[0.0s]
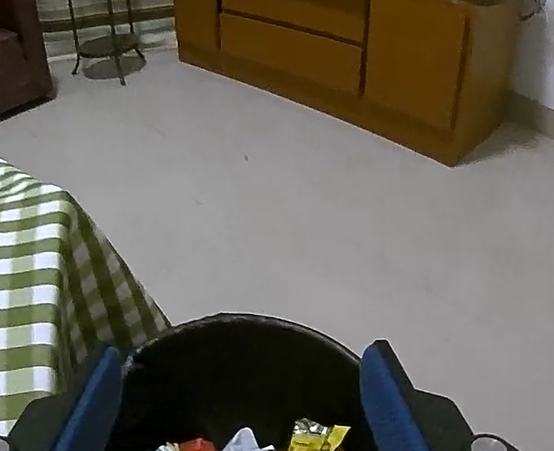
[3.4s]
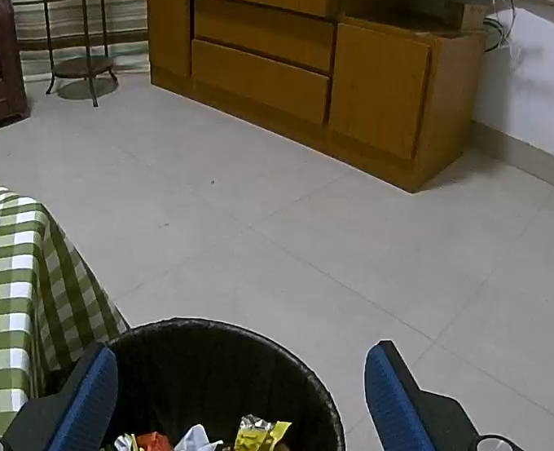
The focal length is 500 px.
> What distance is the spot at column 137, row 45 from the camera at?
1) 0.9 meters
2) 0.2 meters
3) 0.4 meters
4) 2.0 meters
4
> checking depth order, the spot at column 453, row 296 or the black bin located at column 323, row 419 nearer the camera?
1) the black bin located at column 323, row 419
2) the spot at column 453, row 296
1
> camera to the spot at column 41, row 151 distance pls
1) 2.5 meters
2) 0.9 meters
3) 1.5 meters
3
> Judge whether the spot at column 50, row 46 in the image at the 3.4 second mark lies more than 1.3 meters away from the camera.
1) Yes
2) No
1
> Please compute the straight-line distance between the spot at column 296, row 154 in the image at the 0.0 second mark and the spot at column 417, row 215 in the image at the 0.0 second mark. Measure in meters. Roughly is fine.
0.4 meters
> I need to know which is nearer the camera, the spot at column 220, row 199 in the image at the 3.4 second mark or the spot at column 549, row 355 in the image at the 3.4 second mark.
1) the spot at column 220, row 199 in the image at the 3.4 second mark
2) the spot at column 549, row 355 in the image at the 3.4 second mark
2
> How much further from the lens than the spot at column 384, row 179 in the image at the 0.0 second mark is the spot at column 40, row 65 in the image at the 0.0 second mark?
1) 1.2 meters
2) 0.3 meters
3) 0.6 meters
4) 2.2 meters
2
